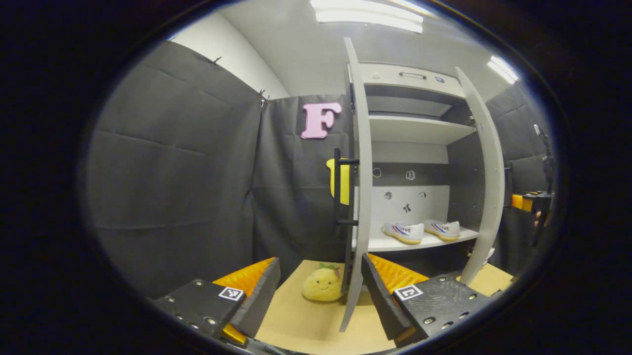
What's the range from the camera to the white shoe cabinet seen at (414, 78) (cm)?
42.4 centimeters
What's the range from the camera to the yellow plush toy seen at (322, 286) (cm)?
59.8 centimeters
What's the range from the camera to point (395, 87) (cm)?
47.2 centimeters
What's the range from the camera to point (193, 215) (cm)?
66.2 centimeters
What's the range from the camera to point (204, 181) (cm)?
76.8 centimeters
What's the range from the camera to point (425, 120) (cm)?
44.3 centimeters
